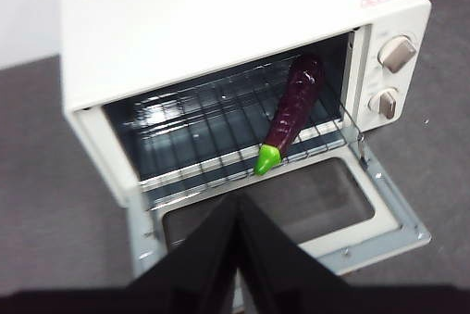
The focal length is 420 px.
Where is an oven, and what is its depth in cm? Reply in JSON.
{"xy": [180, 49], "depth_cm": 39.8}
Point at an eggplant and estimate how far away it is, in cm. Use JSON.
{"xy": [306, 70], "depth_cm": 48.3}
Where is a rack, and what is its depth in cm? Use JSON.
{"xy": [193, 139], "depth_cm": 55.8}
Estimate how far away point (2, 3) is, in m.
0.674
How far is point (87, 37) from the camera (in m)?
0.429
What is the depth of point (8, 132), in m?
0.644
